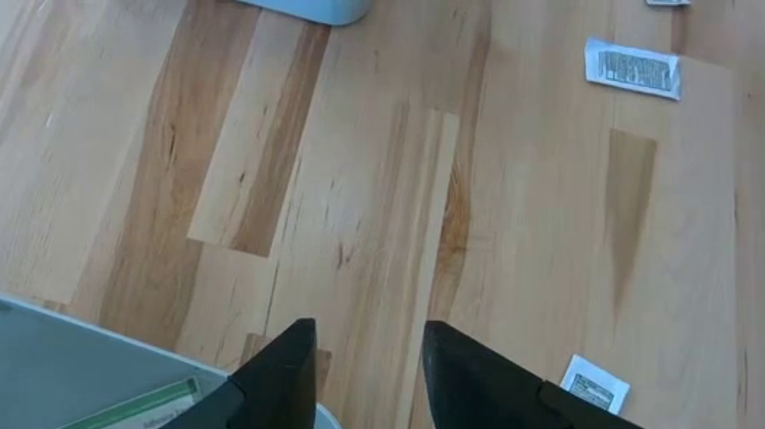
If the image were displayed upside down on a monitor, which of the green-white strip seen at 181,389 or the small white packet seen at 625,67 would a viewer see further up the screen?
Answer:
the green-white strip
If this image were mirrored left-to-right, would the small white packet seen at 625,67 then be to the right or left of the green-white strip seen at 181,389?
Answer:
left
If a crop box centered on the green-and-white strip packet seen at 130,419 were slid until it was centered on the small white packet seen at 625,67, would it slide left or right?
Answer:
right
